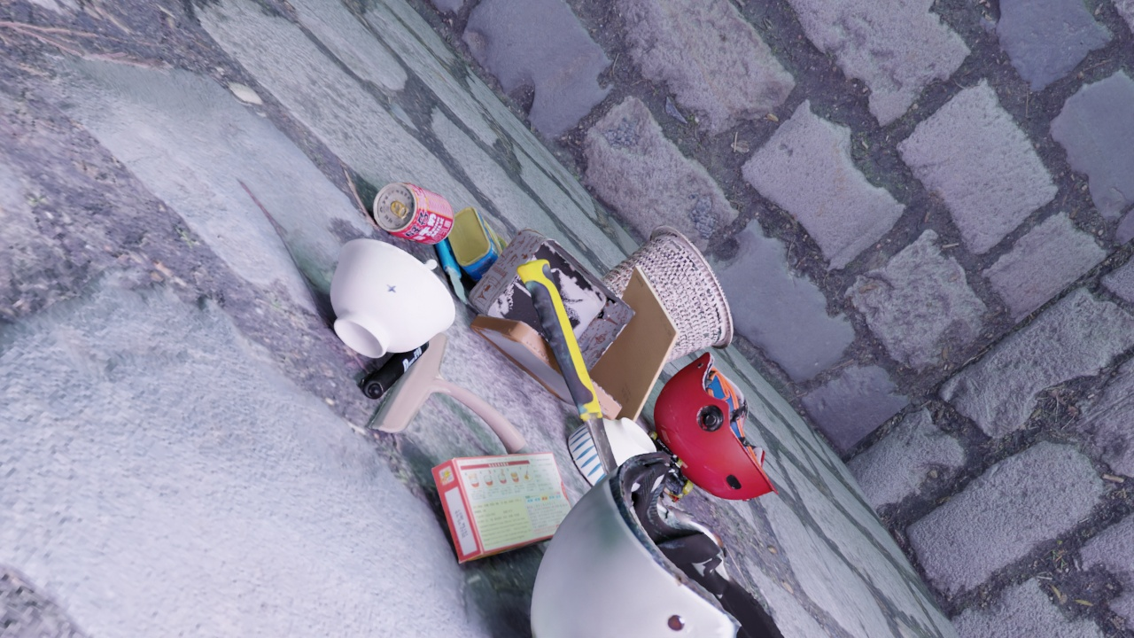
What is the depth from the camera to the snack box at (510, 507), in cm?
68.6
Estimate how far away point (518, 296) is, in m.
1.21
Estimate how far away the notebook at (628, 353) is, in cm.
107.8
